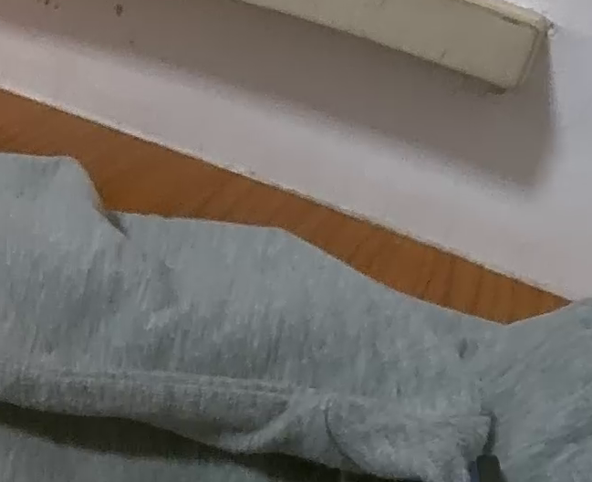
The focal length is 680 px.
Would point (x=430, y=154) be farther from the viewpoint than point (x=390, y=3)? Write 1 for yes and 0 for no.
Answer: 1
Would point (x=389, y=110) be farther from the viewpoint than point (x=568, y=7)? Write 1 for yes and 0 for no.
Answer: 1
Would point (x=476, y=116) be farther from the viewpoint than point (x=38, y=131)? Write 1 for yes and 0 for no.
Answer: 0
depth from camera for point (x=482, y=224)
A rough figure will do. Write numbers in words.
Answer: Twenty-seven centimetres.
